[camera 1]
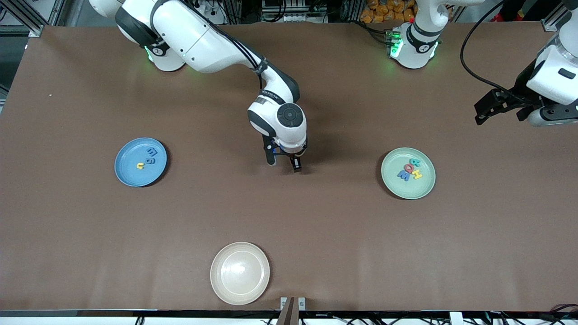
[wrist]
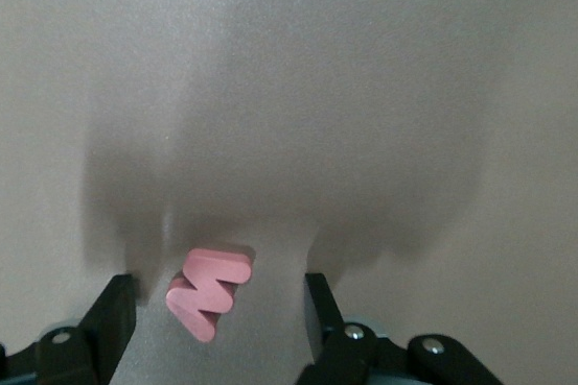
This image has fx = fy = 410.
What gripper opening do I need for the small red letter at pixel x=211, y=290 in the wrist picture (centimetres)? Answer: 2.3
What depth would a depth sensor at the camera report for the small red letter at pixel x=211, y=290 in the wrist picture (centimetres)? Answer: 15.2
